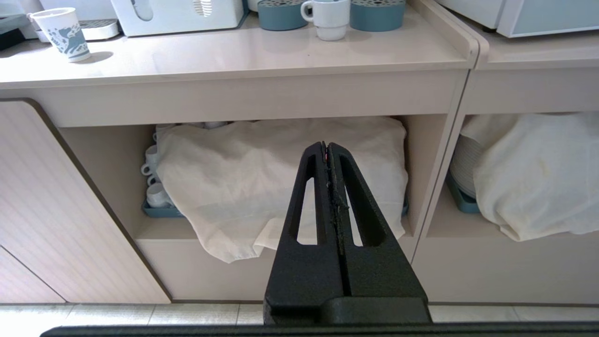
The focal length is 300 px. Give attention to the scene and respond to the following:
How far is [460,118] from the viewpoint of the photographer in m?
0.59

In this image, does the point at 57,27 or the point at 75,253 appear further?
the point at 75,253

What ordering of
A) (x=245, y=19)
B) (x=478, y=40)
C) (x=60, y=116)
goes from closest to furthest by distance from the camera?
(x=478, y=40) → (x=60, y=116) → (x=245, y=19)

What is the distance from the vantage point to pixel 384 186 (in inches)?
32.43

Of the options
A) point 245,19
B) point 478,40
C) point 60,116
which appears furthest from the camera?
point 245,19

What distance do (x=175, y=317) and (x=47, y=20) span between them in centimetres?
98.0

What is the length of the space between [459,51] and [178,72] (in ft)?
1.65

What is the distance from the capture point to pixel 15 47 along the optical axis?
29.19 inches

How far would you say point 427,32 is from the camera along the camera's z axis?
0.63 m

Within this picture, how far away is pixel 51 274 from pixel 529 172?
1486mm

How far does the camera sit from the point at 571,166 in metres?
0.76

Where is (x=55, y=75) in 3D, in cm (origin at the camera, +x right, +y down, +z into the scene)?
(-47.0, -17.7, 57.6)

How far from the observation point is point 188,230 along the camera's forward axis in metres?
0.90

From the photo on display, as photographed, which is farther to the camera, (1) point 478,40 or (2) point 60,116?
(2) point 60,116

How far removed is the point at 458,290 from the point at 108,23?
1.29 metres

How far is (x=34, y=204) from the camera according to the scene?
0.78m

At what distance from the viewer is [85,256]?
92.5cm

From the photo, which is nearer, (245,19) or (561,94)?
(561,94)

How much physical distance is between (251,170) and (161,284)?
56.1 cm

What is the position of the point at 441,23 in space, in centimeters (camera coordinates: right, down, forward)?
(28.1, -29.0, 60.6)

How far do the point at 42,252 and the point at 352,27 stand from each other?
110.5 cm

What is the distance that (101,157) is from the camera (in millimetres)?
767

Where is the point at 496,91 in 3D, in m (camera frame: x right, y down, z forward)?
(0.354, -0.139, 0.547)
